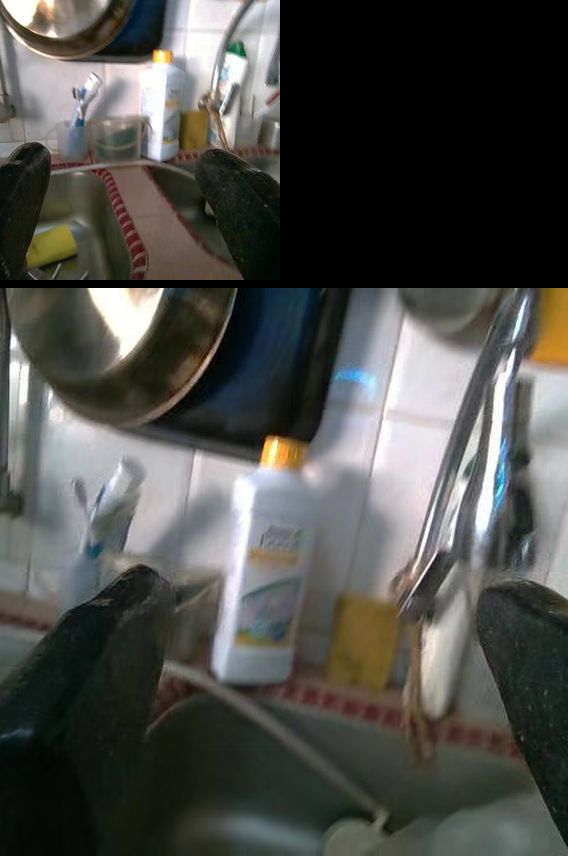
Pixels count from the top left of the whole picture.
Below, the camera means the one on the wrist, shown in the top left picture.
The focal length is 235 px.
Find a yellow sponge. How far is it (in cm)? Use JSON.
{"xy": [52, 245], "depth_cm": 45.9}
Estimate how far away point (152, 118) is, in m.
0.492
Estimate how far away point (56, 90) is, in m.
0.523
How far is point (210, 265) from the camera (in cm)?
24.7
